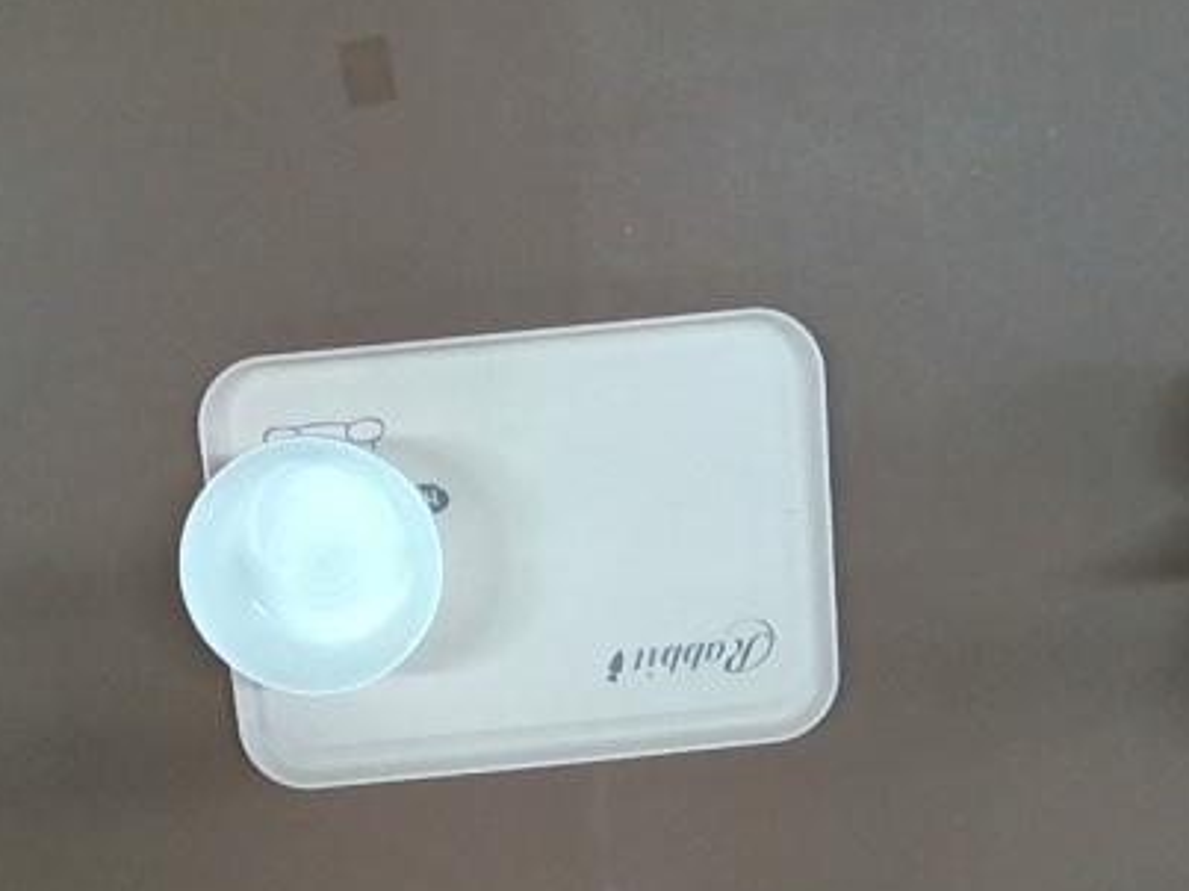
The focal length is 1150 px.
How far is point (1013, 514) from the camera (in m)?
0.577
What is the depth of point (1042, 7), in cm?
53.9
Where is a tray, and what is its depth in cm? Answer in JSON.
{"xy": [688, 503], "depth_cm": 57.3}
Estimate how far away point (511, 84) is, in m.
0.541
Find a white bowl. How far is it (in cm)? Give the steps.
Location: (314, 564)
Opposite edges: (178, 566), (441, 566)
Size in pixels = 441 − 178 = 263 px
True size ≈ 12.0 cm
Distance from the camera = focal length × true size / size in pixels = 1150 × 12.0 / 263 = 52.5 cm
